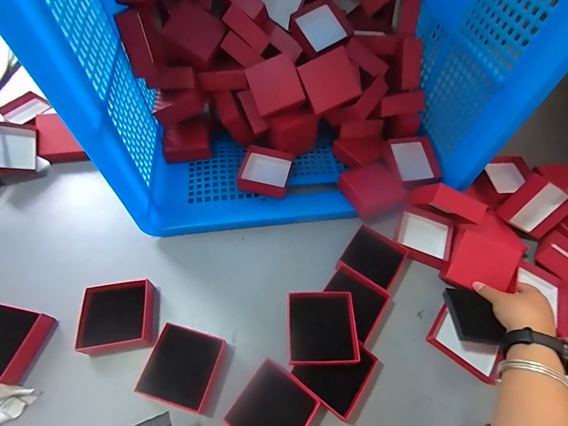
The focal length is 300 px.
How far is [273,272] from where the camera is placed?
0.553 meters

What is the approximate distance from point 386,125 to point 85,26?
0.506m

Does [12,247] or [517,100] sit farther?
[12,247]

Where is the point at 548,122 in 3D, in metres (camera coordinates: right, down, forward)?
(0.786, -0.269, 0.887)

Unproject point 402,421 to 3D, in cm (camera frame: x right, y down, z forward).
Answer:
(15.5, 27.2, 38.9)

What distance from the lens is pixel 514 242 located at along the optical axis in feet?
1.619

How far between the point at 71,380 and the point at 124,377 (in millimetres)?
66

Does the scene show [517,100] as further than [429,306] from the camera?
No

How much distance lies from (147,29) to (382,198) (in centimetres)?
50.2

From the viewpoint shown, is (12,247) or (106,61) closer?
(106,61)

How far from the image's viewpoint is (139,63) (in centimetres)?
48.9

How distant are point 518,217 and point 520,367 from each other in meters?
0.349

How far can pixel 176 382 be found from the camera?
41.1 cm

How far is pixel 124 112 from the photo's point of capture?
0.427 m

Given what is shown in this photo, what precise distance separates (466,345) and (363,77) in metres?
0.480

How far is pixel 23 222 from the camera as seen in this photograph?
55.0 centimetres

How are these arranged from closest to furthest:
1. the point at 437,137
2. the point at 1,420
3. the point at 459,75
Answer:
the point at 1,420, the point at 459,75, the point at 437,137

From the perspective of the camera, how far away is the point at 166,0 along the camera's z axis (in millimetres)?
553

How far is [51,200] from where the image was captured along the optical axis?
1.886 ft

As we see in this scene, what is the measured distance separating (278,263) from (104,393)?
319mm

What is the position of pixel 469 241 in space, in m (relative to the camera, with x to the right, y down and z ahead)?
(0.315, 0.049, 0.508)

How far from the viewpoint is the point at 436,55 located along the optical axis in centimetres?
53.8

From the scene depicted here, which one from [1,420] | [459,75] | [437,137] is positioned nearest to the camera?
[1,420]
